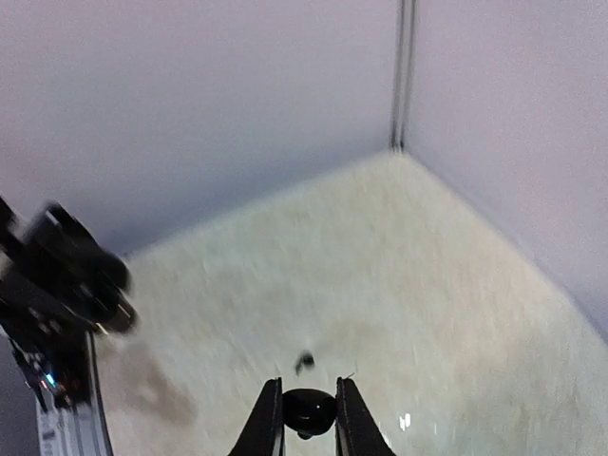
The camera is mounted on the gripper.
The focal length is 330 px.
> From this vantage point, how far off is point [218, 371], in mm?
390 mm
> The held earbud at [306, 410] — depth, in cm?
8.3 cm
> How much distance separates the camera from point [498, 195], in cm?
51.5 cm
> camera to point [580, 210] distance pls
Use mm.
359 mm
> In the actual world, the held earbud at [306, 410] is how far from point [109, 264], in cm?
12.4 cm
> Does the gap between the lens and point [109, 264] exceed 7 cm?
yes
